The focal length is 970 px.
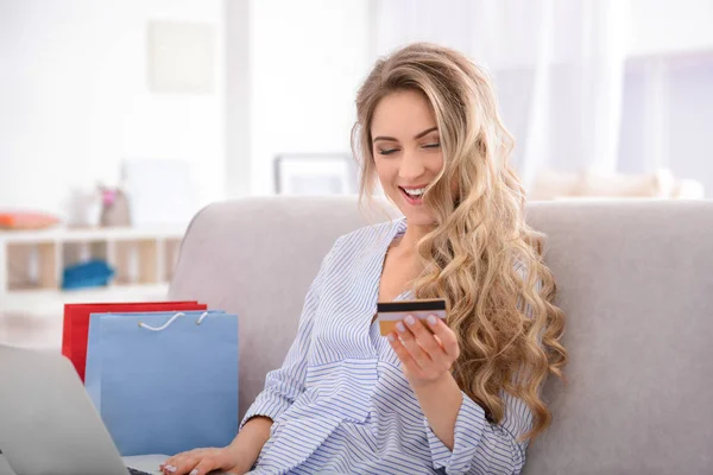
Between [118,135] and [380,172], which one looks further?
[118,135]

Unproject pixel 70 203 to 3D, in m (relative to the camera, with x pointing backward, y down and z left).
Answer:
(-5.66, -0.20, 1.66)

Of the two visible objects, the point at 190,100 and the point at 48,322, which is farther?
the point at 190,100

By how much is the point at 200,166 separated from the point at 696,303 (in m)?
4.88

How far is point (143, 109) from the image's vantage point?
587 cm

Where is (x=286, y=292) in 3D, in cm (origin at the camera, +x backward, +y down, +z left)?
(-189, 11, 14)

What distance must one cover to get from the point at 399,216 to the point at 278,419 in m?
0.50

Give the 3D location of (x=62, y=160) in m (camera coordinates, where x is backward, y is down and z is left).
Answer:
(-5.61, -0.44, 1.69)

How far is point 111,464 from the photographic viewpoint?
1010 millimetres

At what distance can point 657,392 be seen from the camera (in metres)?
1.45

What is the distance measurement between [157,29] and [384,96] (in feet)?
14.9

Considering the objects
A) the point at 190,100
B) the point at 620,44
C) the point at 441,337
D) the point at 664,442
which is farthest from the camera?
the point at 190,100

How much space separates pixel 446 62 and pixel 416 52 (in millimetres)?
68

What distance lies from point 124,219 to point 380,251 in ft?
13.5

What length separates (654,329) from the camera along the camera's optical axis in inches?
58.2

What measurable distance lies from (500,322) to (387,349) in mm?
192

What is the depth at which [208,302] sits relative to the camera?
6.48ft

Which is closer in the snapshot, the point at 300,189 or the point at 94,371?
the point at 94,371

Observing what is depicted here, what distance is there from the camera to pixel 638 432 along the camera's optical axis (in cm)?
146

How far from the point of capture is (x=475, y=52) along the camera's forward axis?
557 centimetres

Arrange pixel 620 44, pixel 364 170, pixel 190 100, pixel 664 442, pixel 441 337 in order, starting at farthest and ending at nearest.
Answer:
1. pixel 190 100
2. pixel 620 44
3. pixel 364 170
4. pixel 664 442
5. pixel 441 337

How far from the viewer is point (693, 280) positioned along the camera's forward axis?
1470 mm

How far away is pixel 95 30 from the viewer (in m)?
5.71
